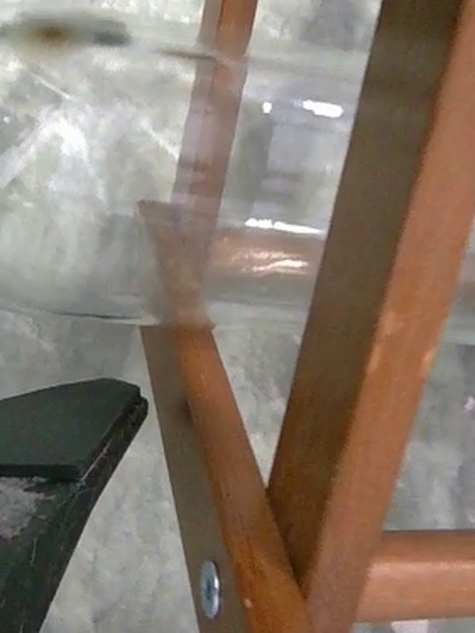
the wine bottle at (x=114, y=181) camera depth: 12 cm
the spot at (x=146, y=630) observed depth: 19 cm
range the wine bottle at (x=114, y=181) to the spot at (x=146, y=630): 12 cm
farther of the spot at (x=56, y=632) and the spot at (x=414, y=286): the spot at (x=56, y=632)
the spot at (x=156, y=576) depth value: 19 cm
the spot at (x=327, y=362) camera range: 10 cm
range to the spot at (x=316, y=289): 10 cm
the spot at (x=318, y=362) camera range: 10 cm
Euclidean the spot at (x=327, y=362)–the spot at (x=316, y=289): 1 cm
